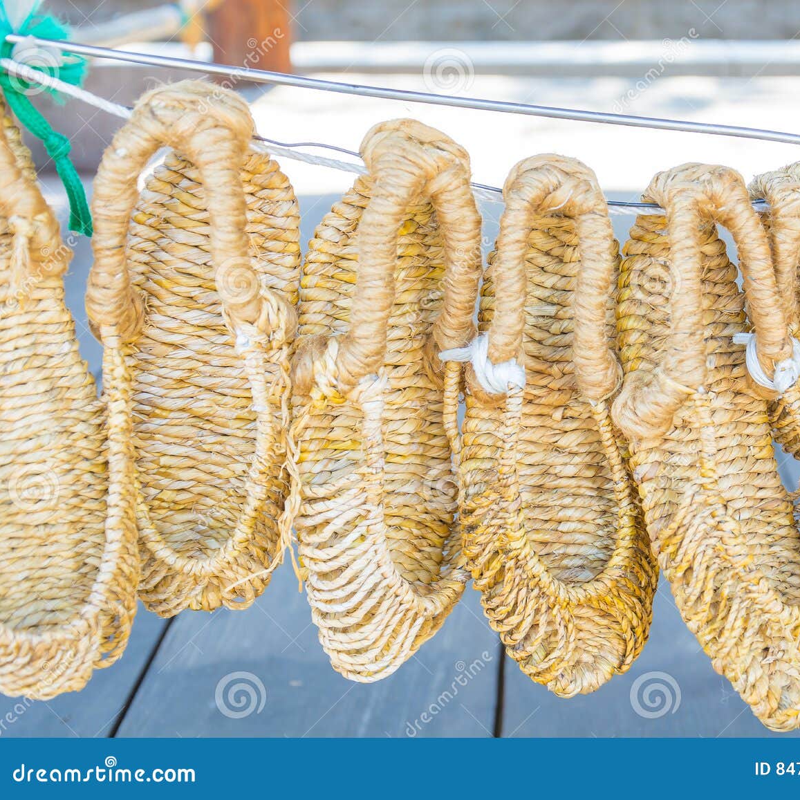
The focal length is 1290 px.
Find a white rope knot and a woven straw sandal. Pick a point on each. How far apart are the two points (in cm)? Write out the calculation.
White rope knot: at (486, 368), depth: about 55.9 cm
Woven straw sandal: at (724, 447), depth: about 59.9 cm
Offset in the image plane: about 11.4 cm
Depth offset = 59.9 - 55.9 = 4.0 cm
Distance = sqrt(offset in the image plane^2 + depth offset^2) = sqrt(11.4^2 + 4.0^2) = 12.1 cm
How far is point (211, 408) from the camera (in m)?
0.584
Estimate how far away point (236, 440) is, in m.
0.589
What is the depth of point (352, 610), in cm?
57.4
